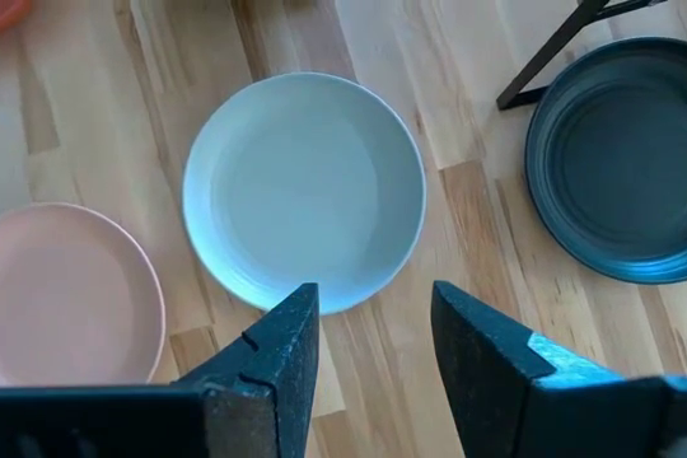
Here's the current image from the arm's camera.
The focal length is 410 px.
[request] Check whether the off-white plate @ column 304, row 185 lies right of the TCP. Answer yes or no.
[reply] no
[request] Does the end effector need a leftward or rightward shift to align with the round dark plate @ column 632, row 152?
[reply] right
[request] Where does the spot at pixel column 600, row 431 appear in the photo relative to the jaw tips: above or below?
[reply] below
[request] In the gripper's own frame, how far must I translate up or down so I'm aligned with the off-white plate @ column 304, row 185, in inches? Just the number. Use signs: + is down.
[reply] 1.3
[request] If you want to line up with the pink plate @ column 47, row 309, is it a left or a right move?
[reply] left
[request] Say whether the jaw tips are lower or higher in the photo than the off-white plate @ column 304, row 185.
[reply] lower
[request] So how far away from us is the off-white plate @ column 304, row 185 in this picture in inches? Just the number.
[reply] 14.1
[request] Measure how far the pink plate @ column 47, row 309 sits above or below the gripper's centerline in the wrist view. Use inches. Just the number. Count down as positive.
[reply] 5.4
